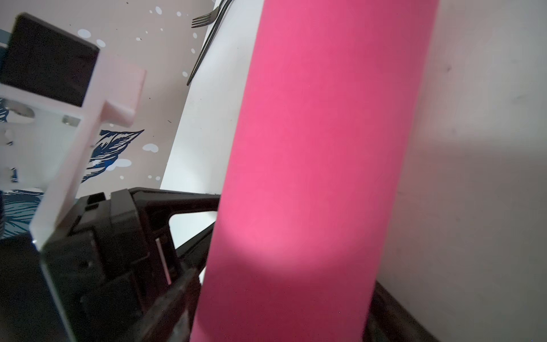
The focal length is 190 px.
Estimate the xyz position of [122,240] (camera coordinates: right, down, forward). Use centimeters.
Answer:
(-6.0, 2.6, 7.5)

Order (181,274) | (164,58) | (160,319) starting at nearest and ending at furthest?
(160,319) < (181,274) < (164,58)

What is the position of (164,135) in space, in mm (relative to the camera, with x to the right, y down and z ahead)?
(-238, -67, 414)

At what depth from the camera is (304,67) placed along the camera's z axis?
0.06 metres

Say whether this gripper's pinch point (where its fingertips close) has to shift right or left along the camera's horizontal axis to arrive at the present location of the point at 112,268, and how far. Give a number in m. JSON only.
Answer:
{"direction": "left", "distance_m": 0.068}

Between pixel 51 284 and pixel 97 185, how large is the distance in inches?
15.54

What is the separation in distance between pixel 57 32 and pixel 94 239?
82mm

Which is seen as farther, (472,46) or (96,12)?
(96,12)

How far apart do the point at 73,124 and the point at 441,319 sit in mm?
168

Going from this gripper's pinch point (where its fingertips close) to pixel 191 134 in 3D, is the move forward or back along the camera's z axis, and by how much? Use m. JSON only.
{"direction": "forward", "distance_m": 0.186}

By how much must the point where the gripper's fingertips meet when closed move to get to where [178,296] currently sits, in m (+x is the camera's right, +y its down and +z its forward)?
(-0.044, -0.003, -0.016)

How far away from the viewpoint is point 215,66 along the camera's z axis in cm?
26.3

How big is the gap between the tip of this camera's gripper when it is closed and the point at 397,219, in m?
0.06

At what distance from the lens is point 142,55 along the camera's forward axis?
364 millimetres

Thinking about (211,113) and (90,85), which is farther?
(211,113)

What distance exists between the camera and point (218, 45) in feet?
0.90

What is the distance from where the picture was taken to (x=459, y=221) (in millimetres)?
73

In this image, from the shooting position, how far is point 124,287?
75mm

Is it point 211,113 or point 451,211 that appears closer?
point 451,211

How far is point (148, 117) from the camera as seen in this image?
38.9cm

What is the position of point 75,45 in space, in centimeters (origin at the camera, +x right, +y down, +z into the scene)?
(-8.7, -5.0, 8.4)

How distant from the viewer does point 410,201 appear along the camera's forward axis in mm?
84

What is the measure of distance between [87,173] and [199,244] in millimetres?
351

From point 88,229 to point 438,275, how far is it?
13.5 cm

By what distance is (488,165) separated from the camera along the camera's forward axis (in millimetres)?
70

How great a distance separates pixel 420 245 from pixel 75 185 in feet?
0.51

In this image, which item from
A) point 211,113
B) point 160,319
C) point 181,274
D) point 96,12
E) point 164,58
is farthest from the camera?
point 164,58
